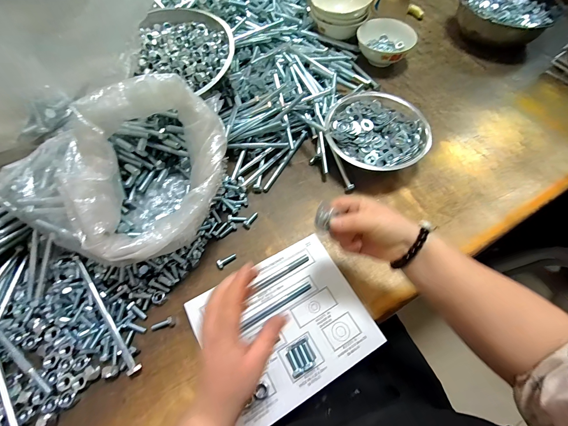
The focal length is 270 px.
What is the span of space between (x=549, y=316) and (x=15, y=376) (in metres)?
0.615

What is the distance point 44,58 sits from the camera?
0.409 metres

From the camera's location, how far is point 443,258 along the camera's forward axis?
284 mm

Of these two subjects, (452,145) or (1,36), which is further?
(452,145)

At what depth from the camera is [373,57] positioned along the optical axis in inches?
24.47

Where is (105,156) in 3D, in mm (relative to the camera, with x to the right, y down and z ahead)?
(-204, -65, 318)

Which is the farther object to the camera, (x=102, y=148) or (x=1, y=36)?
(x=1, y=36)

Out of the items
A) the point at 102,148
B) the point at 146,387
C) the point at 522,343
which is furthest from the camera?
the point at 146,387

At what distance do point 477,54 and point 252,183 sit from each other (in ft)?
2.225

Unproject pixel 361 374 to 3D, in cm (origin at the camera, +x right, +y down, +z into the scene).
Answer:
(12.0, 25.0, 40.7)

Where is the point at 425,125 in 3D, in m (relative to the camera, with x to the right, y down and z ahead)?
(0.257, -0.158, 0.480)

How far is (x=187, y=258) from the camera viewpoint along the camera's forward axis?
0.419m

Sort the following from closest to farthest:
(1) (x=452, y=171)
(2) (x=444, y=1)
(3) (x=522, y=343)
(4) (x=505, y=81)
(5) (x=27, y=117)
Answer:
(3) (x=522, y=343) < (5) (x=27, y=117) < (1) (x=452, y=171) < (4) (x=505, y=81) < (2) (x=444, y=1)

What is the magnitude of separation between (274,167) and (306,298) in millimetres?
253

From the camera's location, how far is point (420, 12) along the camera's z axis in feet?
2.426

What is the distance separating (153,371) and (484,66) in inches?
35.76

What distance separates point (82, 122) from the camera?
30.9 cm

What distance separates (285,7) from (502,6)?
57.6cm

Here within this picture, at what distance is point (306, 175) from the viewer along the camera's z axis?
505 mm

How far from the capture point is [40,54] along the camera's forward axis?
0.403 m

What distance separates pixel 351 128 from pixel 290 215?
196 mm

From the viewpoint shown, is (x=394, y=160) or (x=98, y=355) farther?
(x=394, y=160)

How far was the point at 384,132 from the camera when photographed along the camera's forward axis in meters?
0.505
